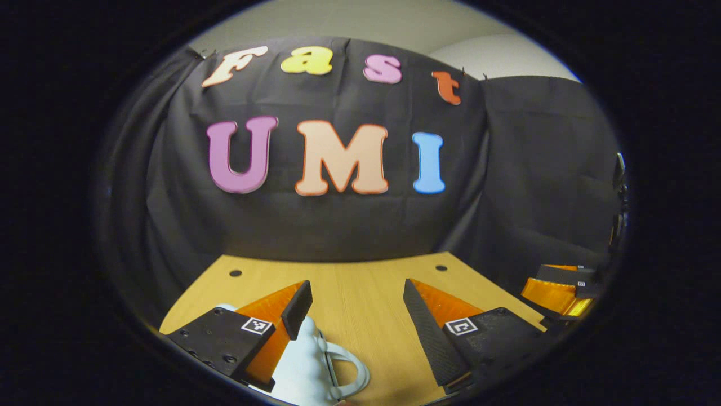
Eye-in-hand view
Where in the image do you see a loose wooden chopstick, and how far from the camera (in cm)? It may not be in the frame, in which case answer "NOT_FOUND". NOT_FOUND
Range to the wooden table at (x=360, y=293)? It may not be in the frame, in which case answer "NOT_FOUND". I'd say 50.0 cm.
